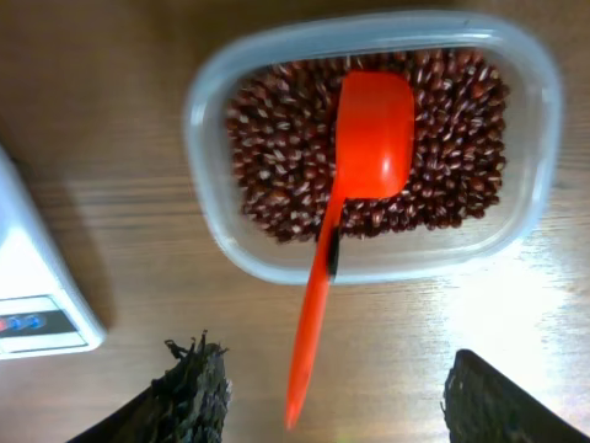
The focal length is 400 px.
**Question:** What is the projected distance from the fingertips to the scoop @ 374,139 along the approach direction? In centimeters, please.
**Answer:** 9.7 cm.

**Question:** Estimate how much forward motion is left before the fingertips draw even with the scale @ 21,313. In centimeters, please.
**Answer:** 15.7 cm.

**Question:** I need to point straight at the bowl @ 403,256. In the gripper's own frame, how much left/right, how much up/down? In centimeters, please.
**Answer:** Right 3.1 cm, then down 3.2 cm.

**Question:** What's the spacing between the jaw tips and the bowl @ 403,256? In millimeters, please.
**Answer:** 118 mm.

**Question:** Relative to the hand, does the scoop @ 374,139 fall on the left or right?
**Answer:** Right.

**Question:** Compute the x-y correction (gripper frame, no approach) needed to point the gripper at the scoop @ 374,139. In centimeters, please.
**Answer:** Right 1.3 cm, then up 3.2 cm.

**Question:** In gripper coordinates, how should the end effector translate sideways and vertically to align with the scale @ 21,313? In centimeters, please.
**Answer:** Left 23.2 cm, then down 10.7 cm.

